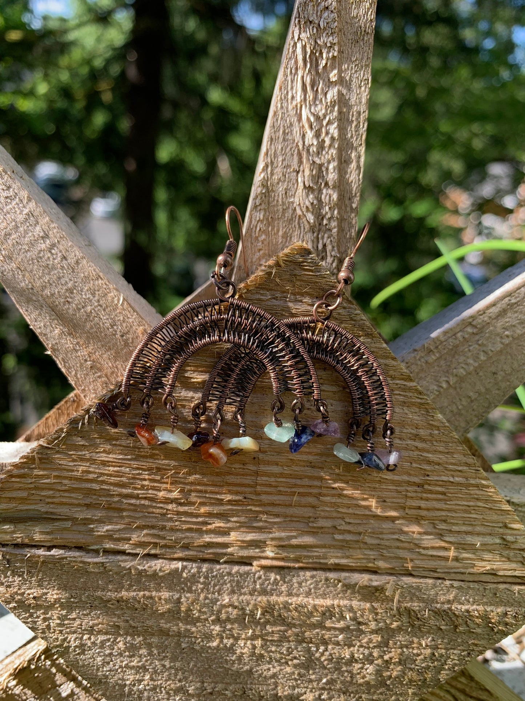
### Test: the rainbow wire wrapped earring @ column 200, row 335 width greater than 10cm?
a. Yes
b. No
b

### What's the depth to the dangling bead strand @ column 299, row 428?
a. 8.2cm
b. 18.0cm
b

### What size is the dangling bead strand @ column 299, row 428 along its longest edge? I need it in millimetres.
13mm

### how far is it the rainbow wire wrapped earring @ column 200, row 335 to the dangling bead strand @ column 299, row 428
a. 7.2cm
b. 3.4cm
b

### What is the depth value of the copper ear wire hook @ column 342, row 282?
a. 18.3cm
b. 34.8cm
a

